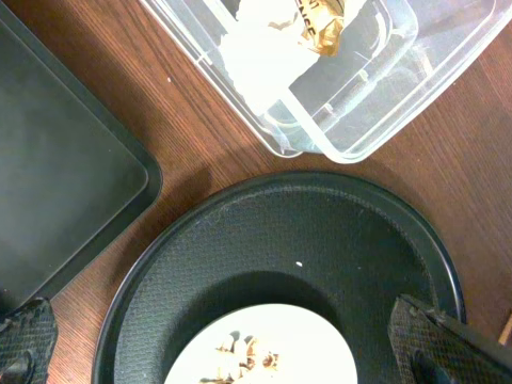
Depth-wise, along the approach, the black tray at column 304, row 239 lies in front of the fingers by 20.1 centimeters.
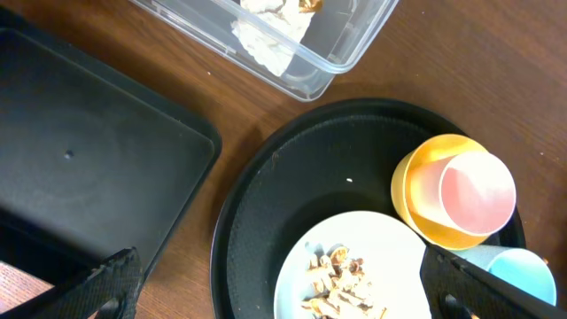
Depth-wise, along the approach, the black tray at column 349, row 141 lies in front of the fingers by 23.9 centimeters.
